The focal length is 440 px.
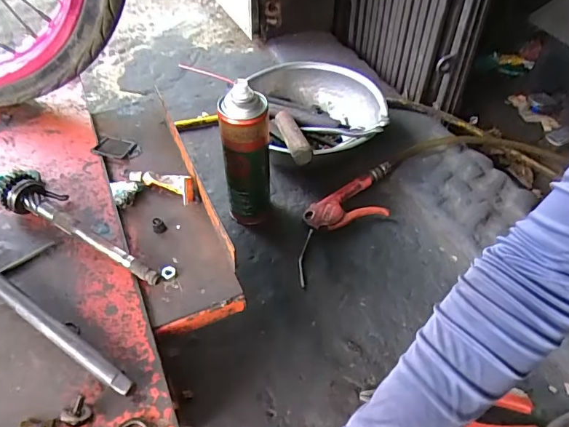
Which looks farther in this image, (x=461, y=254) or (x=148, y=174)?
(x=461, y=254)

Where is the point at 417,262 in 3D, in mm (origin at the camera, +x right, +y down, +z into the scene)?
(194, 71, 635)

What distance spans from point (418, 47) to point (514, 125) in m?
0.314

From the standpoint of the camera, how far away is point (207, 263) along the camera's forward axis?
17.13 inches

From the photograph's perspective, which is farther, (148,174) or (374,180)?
(374,180)

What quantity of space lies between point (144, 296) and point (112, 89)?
0.665m

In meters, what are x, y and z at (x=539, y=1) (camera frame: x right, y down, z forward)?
(0.694, -0.575, 1.203)

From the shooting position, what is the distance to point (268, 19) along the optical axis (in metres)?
1.053

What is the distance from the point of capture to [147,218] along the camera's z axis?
0.474m

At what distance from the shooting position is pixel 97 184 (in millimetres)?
501

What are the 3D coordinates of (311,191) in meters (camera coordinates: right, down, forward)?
(0.045, -0.037, 0.741)

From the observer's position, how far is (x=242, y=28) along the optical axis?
1.110m

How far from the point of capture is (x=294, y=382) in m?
0.515

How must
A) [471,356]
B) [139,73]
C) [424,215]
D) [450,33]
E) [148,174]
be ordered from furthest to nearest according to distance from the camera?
1. [139,73]
2. [450,33]
3. [424,215]
4. [148,174]
5. [471,356]

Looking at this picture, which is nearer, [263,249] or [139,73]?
[263,249]

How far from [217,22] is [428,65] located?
0.582m

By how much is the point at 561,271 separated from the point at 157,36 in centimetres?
106.7

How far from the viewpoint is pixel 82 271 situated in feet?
1.370

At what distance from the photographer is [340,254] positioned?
0.640 m

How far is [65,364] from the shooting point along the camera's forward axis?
35.5 cm

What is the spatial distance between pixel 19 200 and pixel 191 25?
0.819 m

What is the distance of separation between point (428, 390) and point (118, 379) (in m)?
0.238

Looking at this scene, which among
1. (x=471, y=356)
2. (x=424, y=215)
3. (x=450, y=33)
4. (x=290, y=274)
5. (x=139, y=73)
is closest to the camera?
(x=471, y=356)
